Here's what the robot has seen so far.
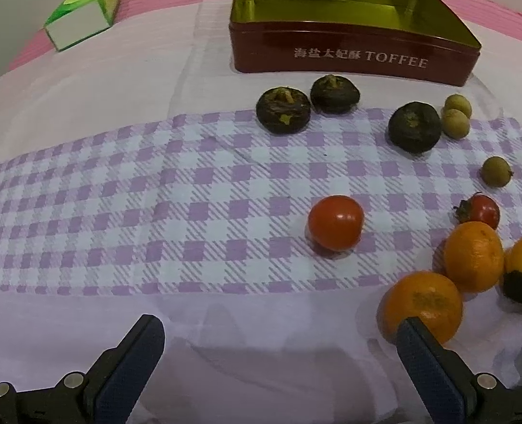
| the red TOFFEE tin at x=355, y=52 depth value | 21 centimeters. |
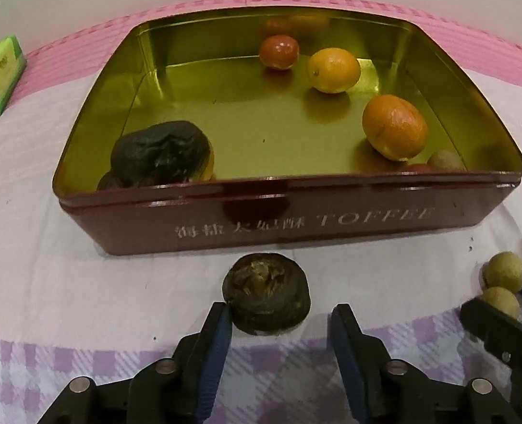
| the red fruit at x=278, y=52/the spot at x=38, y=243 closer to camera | The spot at x=38, y=243. |
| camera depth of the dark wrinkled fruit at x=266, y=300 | 11 centimeters. |
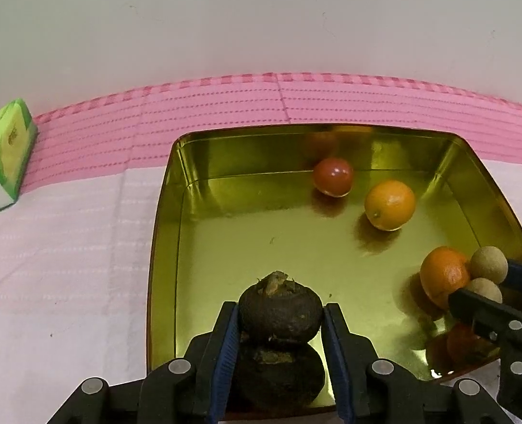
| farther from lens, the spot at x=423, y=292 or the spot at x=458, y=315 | The spot at x=423, y=292. |
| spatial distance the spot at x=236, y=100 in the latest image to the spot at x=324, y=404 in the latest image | 29 centimeters. |
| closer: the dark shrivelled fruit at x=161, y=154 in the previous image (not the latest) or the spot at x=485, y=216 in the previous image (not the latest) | The dark shrivelled fruit at x=161, y=154 in the previous image (not the latest). |
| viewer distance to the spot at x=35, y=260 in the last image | 19 centimeters. |
